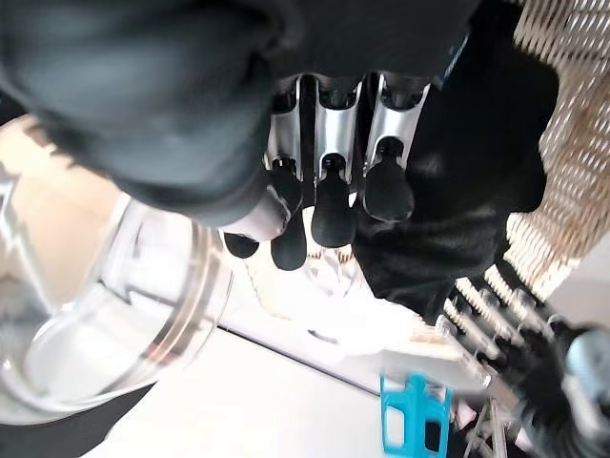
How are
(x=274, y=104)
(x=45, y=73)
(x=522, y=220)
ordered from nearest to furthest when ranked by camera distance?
1. (x=45, y=73)
2. (x=274, y=104)
3. (x=522, y=220)

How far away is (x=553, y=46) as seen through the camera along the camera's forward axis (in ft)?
0.762

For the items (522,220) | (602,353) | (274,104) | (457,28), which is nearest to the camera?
(457,28)

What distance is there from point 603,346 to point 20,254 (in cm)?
35.6

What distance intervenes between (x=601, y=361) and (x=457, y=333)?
0.315ft

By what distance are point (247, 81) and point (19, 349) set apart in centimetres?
25.8

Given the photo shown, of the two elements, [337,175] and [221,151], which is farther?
[337,175]

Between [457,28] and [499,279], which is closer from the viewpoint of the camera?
[457,28]

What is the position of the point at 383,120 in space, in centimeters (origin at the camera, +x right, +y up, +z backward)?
(3.1, 4.1, -10.0)

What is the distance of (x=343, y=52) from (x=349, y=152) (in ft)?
0.159

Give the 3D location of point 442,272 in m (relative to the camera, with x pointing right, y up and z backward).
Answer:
(0.111, -0.021, -0.219)

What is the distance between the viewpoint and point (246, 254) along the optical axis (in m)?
0.130

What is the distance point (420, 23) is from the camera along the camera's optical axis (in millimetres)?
63

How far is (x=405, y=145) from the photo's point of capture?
106 millimetres

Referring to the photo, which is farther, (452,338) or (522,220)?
(522,220)

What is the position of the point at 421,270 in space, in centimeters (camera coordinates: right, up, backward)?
(9.5, -1.9, -21.8)

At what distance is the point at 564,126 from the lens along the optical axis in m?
0.268

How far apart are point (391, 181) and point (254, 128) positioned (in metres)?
0.064

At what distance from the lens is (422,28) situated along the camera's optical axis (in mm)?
64

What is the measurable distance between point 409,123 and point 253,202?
0.061m

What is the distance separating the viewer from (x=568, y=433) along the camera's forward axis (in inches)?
6.51

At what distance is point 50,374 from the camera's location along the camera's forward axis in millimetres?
225

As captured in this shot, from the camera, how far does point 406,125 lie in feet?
0.326
